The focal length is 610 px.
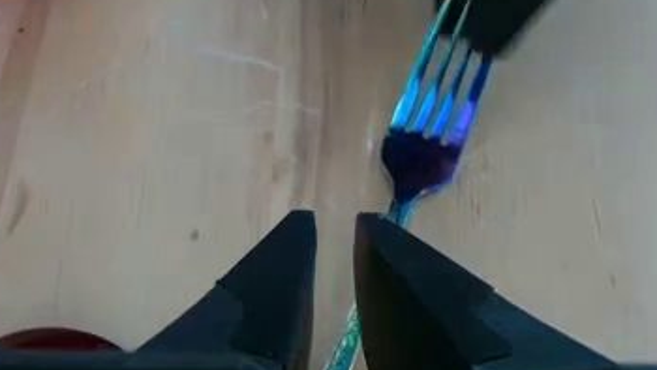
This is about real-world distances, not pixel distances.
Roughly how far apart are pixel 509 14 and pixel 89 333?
0.155m

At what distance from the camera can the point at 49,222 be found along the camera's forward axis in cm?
18.8

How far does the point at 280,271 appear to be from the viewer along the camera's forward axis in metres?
0.080

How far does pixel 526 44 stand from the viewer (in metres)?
0.222

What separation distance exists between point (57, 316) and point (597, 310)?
160mm

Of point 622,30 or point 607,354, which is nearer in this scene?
point 607,354

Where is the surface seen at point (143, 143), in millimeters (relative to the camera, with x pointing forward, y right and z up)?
(200, -63, 14)

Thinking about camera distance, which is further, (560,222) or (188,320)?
(560,222)

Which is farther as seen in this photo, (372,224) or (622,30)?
(622,30)

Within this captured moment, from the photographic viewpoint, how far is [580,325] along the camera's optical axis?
0.612 feet

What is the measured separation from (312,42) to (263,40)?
0.018 meters

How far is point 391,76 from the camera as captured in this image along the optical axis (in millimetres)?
215

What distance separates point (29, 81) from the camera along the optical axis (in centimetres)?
20.6

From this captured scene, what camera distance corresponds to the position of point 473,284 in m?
0.080

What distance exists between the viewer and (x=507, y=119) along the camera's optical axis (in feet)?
0.692

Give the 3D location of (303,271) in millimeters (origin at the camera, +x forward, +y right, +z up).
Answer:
(82, -4, -11)

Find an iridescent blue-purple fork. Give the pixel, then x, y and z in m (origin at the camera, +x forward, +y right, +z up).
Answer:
(434, 115), at (0.200, 0.034, 0.023)

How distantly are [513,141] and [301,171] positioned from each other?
72 millimetres
